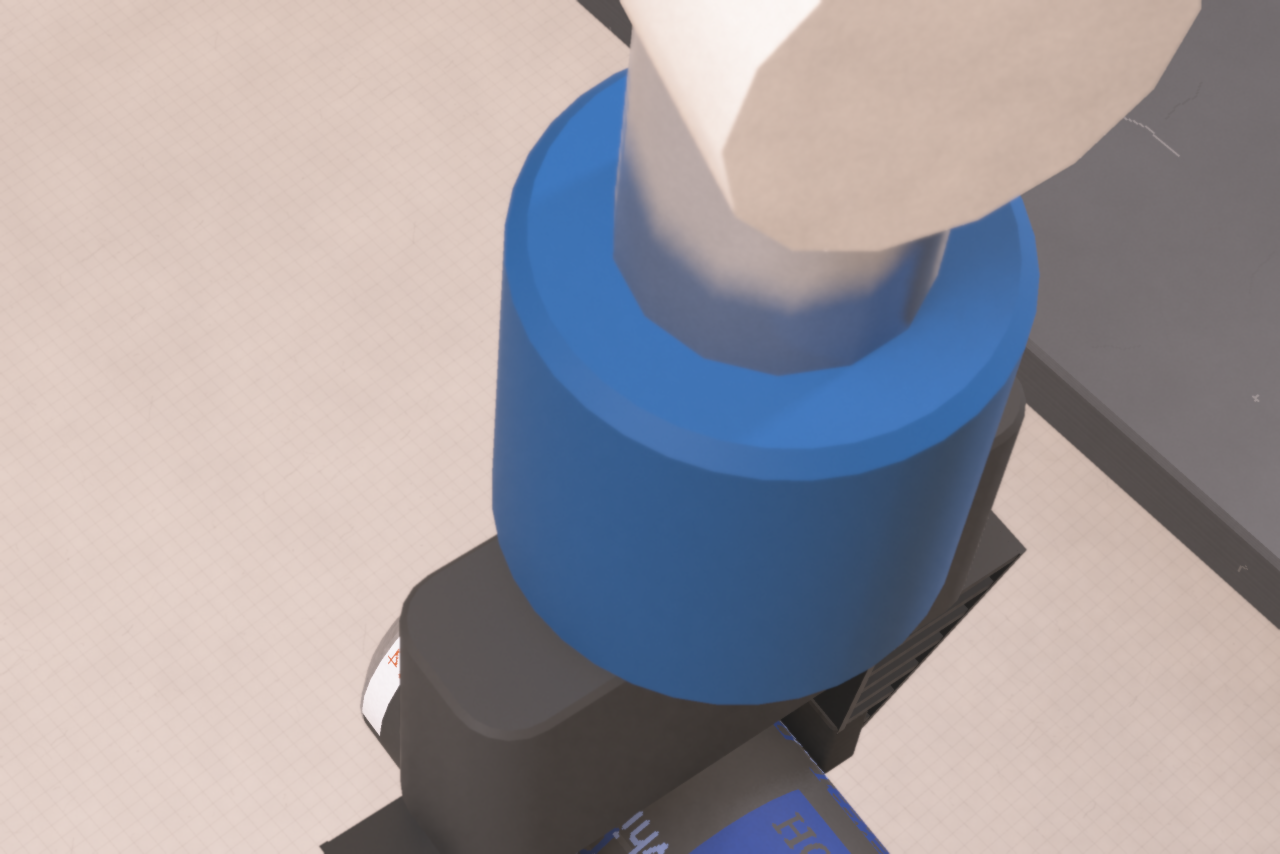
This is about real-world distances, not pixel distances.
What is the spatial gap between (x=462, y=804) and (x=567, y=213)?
0.363 ft

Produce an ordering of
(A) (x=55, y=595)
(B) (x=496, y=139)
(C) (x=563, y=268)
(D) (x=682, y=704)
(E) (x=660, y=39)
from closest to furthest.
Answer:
1. (E) (x=660, y=39)
2. (C) (x=563, y=268)
3. (D) (x=682, y=704)
4. (A) (x=55, y=595)
5. (B) (x=496, y=139)

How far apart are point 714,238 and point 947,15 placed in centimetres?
6.1

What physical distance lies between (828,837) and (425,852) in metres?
0.09

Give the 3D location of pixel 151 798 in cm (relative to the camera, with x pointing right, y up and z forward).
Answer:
(-30.2, -23.0, 171.0)

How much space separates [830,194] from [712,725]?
0.559 feet

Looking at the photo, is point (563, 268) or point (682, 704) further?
point (682, 704)

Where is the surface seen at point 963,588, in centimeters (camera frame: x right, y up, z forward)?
(5.9, -3.0, 50.7)

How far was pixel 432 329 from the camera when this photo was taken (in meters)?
1.91

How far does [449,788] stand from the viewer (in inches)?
17.24

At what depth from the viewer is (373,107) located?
2.01 meters

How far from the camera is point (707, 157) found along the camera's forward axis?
30.6cm

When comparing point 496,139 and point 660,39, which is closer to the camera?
point 660,39

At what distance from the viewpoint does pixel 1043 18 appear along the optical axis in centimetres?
29.7

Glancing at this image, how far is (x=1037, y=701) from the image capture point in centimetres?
177.6

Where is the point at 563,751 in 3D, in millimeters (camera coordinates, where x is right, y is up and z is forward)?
(-12, -50, 425)

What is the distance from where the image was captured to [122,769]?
67.69 inches

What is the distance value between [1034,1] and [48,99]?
70.03 inches

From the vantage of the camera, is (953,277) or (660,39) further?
(953,277)

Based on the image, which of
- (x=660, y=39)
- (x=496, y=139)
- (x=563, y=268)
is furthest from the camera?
(x=496, y=139)

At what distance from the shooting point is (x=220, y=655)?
176.5 centimetres

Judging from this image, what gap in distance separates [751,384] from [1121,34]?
0.08m

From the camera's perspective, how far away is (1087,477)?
186.8 centimetres
